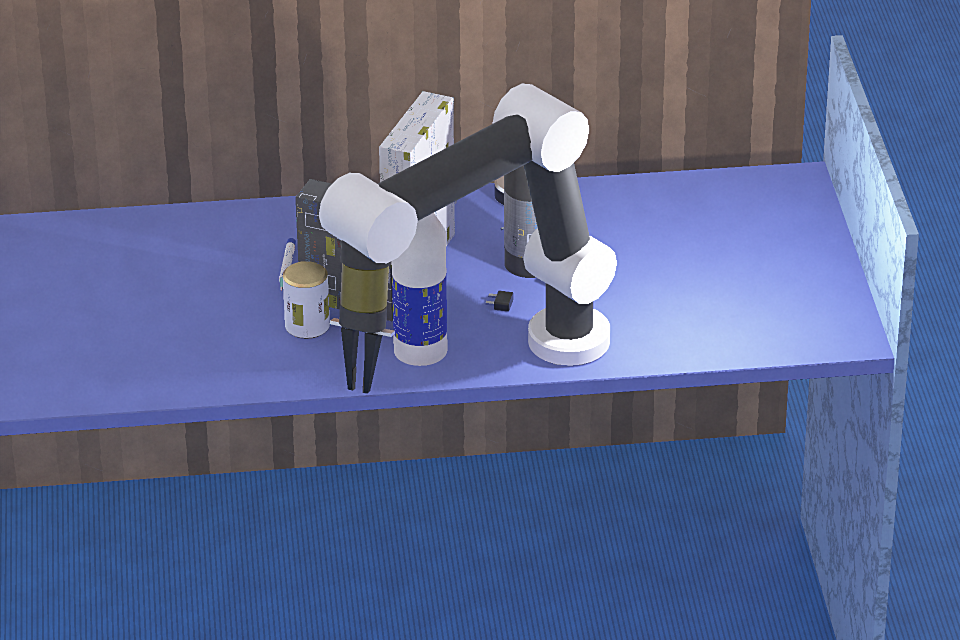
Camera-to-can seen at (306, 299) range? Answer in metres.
5.51 meters.
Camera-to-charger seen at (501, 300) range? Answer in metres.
5.61 meters.
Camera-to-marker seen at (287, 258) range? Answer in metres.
5.72 meters.
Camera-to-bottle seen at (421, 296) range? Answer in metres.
5.41 meters.
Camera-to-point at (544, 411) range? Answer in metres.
6.59 meters.
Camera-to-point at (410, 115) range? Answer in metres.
5.59 meters.
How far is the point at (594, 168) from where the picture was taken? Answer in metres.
6.28 meters.
